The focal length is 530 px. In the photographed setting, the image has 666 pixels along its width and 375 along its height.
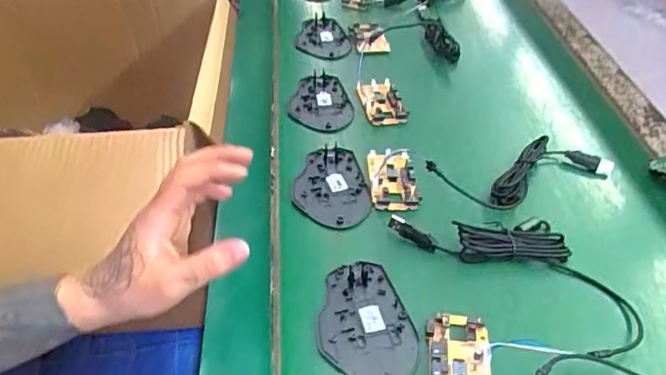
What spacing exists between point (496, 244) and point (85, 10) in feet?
2.925

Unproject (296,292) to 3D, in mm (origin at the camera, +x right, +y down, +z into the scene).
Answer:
(-30, 85, 433)

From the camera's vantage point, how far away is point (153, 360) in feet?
2.739

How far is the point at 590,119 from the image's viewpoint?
0.630m

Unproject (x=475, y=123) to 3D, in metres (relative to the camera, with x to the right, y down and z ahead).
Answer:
(0.211, -0.094, 0.789)

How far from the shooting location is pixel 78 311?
0.378 m

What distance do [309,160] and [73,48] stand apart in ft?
2.266

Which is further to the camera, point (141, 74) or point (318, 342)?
point (141, 74)

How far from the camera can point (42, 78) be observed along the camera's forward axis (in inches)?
40.82

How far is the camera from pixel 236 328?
42.1 cm

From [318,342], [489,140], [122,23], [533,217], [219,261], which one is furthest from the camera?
[122,23]

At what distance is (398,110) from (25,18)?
0.788 meters

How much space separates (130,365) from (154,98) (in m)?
0.479

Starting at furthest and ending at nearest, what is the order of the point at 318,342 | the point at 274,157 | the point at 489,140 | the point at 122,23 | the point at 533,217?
1. the point at 122,23
2. the point at 489,140
3. the point at 274,157
4. the point at 533,217
5. the point at 318,342

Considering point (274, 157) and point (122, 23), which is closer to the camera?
point (274, 157)

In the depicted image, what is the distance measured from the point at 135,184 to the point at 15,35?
607 mm

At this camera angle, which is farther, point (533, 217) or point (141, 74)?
point (141, 74)

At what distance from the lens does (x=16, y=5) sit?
1.004 meters

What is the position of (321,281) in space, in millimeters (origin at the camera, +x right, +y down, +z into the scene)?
(-10, 78, 445)

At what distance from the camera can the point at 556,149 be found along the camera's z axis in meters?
0.600

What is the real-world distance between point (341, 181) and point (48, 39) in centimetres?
78.3

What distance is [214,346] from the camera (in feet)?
1.349

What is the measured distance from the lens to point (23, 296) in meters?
0.376
